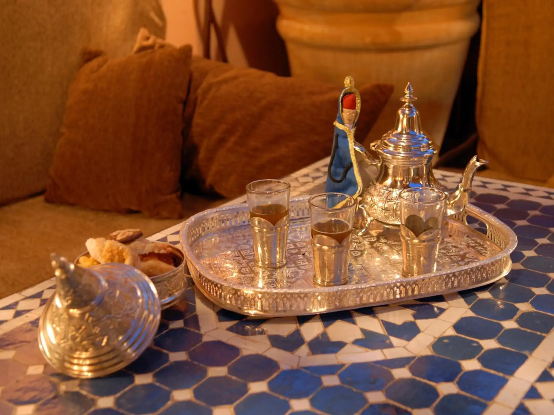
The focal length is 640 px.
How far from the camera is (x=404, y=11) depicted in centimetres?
211

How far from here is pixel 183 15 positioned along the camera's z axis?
257 centimetres

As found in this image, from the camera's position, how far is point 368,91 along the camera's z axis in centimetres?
181

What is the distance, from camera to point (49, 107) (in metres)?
1.92

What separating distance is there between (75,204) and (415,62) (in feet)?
4.01

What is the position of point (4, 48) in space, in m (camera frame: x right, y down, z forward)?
(-0.75, -0.44, 1.77)

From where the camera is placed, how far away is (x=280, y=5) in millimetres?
2377

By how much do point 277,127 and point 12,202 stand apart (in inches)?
32.4

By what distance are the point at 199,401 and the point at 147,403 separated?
0.06 meters

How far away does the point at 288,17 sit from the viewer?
238cm

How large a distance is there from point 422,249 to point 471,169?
0.79 feet

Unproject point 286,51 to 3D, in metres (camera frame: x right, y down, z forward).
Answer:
(0.04, -0.68, 2.81)

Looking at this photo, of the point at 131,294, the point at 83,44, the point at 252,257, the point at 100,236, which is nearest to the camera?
the point at 131,294

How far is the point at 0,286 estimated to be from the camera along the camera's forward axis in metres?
1.46

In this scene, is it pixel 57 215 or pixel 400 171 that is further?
pixel 57 215

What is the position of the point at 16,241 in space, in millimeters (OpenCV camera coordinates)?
(-680, 88, 1664)

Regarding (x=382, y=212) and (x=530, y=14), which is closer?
(x=382, y=212)

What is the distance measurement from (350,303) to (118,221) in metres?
1.05

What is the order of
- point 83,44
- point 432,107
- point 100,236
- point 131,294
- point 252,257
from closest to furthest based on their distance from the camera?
1. point 131,294
2. point 252,257
3. point 100,236
4. point 83,44
5. point 432,107

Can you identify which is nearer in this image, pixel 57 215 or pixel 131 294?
pixel 131 294

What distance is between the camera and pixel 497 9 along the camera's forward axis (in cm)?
222

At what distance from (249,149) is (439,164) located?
1.21 m

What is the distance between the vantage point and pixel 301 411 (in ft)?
2.21
